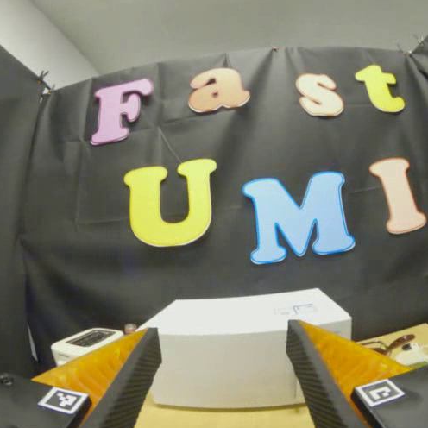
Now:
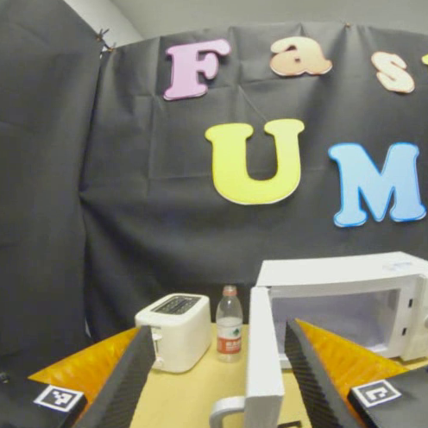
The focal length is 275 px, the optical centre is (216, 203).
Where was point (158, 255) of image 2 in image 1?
[86, 293]
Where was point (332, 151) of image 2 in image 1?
[247, 188]
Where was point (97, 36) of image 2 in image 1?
[38, 79]
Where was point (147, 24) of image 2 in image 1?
[99, 58]
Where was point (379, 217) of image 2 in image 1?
[300, 251]
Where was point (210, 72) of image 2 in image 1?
[132, 114]
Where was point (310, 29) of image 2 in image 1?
[234, 59]
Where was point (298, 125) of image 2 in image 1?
[210, 165]
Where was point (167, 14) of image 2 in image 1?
[117, 47]
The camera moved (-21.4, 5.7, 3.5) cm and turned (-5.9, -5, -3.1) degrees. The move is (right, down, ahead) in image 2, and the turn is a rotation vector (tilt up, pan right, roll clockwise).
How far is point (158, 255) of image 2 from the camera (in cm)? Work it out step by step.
Match in image 1: (86, 293)
Lens distortion: too large to triangulate
Estimated depth ≈ 93.4 cm
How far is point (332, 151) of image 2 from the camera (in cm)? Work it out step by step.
Match in image 1: (247, 188)
Lens distortion: too large to triangulate
Estimated depth ≈ 88.2 cm
